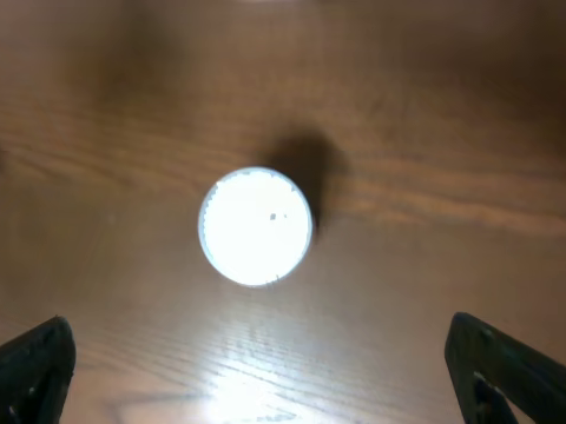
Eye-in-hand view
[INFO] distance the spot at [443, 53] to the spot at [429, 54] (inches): 0.4
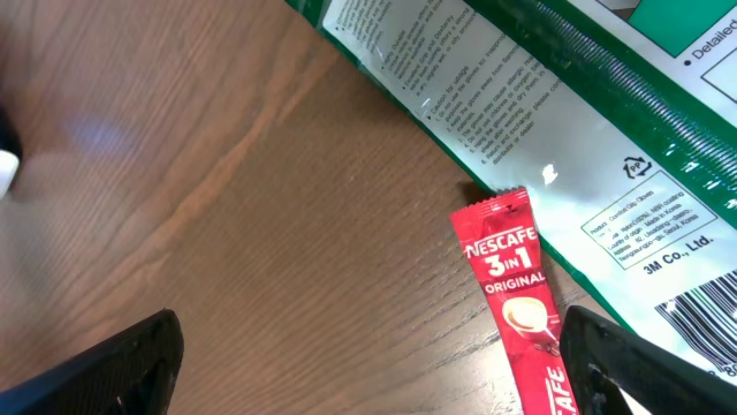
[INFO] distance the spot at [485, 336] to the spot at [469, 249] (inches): 1.9
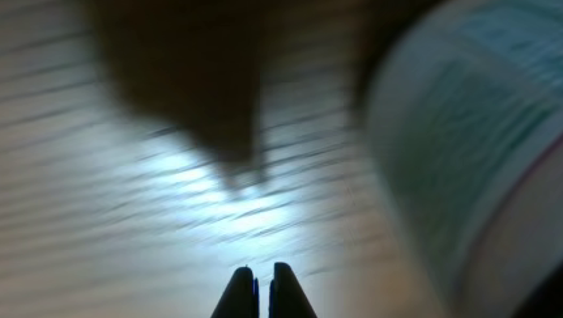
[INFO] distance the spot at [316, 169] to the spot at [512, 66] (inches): 2.0
